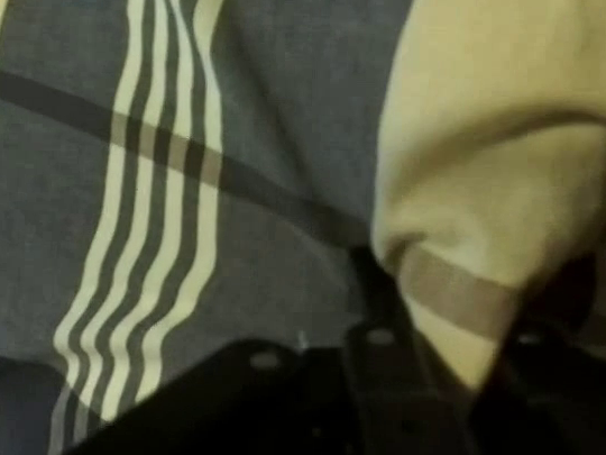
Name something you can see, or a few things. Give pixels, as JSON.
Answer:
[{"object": "pillow", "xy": [168, 73]}]

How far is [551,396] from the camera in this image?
0.354 feet

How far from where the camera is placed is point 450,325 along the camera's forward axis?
130 mm

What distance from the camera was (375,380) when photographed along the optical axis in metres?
0.116

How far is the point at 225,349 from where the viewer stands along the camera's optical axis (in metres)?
0.123

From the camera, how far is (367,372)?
11.9 cm

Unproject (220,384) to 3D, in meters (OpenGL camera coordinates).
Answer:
(-0.012, -0.022, -0.115)

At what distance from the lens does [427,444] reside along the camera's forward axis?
0.317 ft

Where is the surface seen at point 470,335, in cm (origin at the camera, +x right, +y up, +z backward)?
(2.6, -1.7, -12.9)

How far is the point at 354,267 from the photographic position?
0.524 feet

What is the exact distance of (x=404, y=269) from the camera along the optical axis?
0.137 metres
